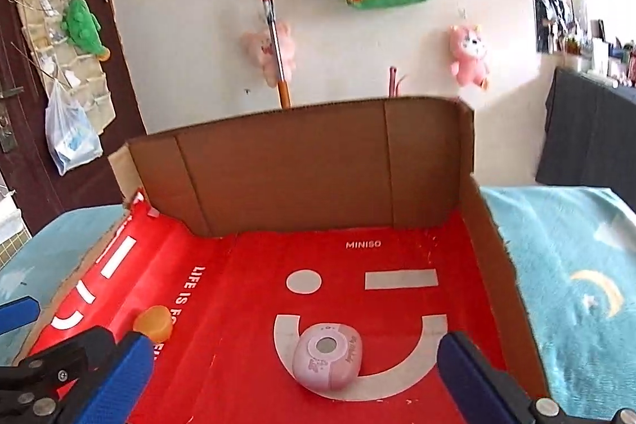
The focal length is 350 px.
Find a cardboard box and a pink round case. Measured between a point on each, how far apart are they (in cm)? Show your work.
Cardboard box: at (392, 163), depth ≈ 31.0 cm
Pink round case: at (328, 351), depth ≈ 21.9 cm
Offset across the image ≈ 16.0 cm
Depth offset = 31.0 − 21.9 = 9.1 cm
Straight-line distance = √(offset across the image² + depth offset²) = √(16.0² + 9.1²) = 18.4 cm
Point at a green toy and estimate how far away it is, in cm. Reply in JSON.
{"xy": [79, 23], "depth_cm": 85.2}
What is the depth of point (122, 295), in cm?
31.0
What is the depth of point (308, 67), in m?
1.222
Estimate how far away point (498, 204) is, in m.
0.366
